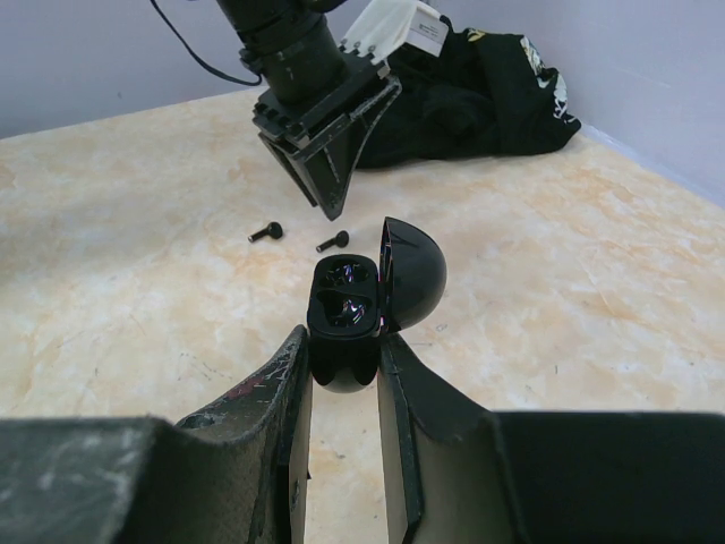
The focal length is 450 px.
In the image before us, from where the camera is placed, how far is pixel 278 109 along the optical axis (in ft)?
1.060

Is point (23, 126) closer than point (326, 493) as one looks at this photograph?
No

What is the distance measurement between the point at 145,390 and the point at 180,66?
1.767ft

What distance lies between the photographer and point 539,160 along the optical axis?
0.554m

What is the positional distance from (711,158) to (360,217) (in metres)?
0.414

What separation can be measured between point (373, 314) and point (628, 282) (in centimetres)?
37.3

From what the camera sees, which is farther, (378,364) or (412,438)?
(378,364)

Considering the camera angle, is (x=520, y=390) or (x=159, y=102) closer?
(x=520, y=390)

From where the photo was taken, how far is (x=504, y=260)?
41.9cm

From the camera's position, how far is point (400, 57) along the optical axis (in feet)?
2.259

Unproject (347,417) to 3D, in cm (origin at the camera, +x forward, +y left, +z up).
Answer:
(30.0, 1.0, -9.6)

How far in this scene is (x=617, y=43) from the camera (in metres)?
0.551

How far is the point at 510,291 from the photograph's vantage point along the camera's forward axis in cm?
39.0

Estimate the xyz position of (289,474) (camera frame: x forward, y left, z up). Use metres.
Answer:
(0.087, 0.014, -0.039)

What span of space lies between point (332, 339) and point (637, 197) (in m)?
0.519

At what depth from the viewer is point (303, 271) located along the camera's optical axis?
0.397 metres

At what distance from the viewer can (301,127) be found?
30.4 centimetres
